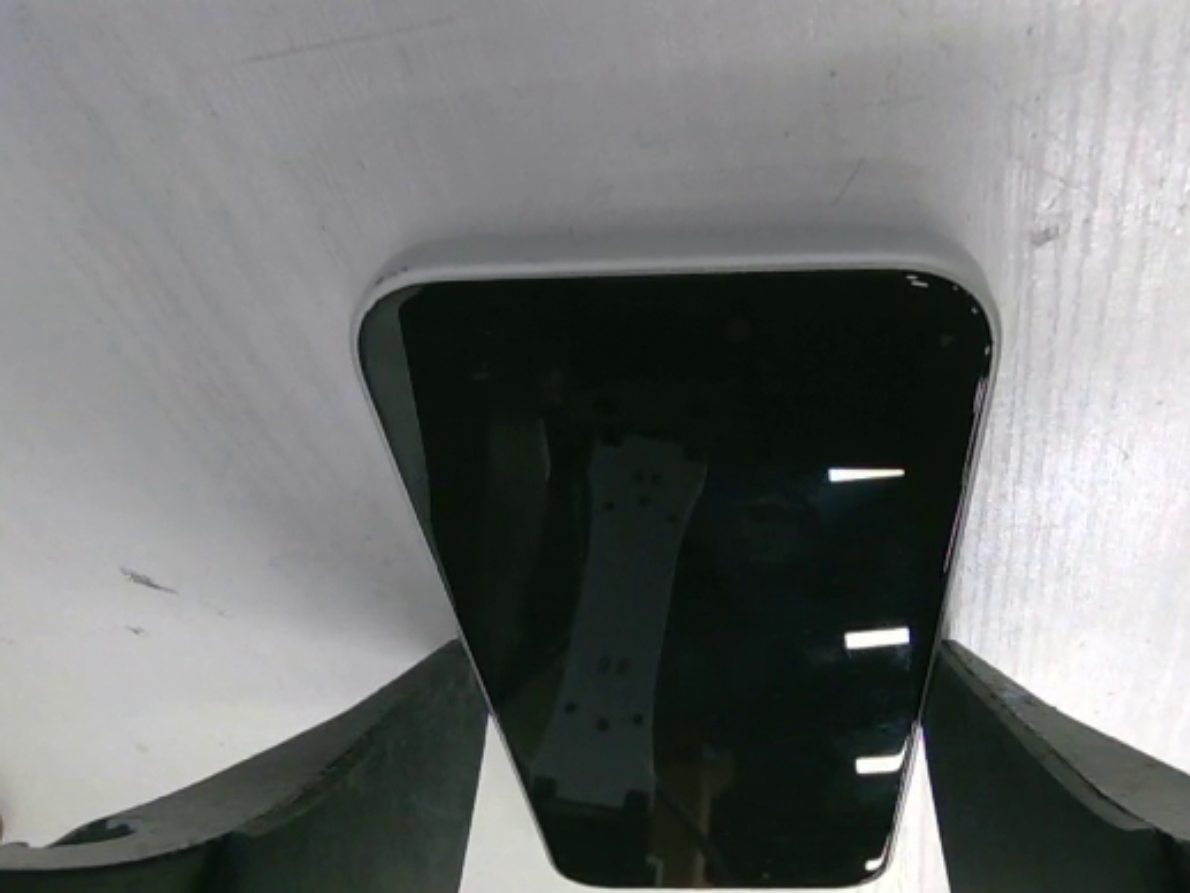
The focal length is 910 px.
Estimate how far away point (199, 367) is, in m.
0.111
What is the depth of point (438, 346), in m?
0.101
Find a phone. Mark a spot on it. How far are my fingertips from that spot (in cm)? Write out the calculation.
Where the fingertips would meet: pixel (706, 657), depth ≈ 14.9 cm
Phone: pixel (682, 463), depth ≈ 11.1 cm
Ahead = object depth - fingertip depth = 11.1 - 14.9 = -3.8 cm
Right of the fingertips ≈ -0.3 cm
Down from the fingertips ≈ -2.8 cm
Total distance = √(ahead² + right² + down²) = √((-3.8)² + (-0.3)² + (-2.8)²) = 4.7 cm
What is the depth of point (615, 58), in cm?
8.6
